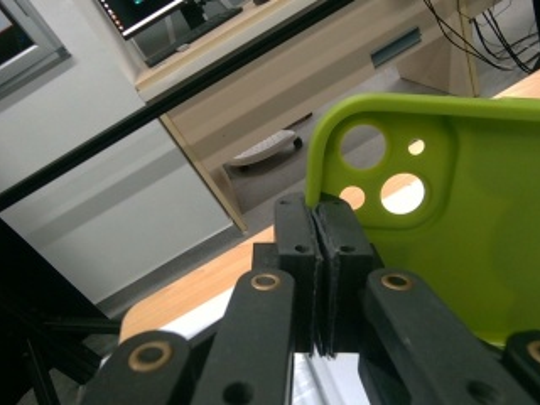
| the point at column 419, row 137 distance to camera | 0.3ft |
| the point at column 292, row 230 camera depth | 0.3ft |
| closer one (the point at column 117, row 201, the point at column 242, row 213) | The point at column 117, row 201 |
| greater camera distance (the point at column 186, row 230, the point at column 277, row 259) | The point at column 186, row 230 |
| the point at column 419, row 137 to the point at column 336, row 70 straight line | 4.7ft |
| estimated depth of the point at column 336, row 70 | 4.6ft |
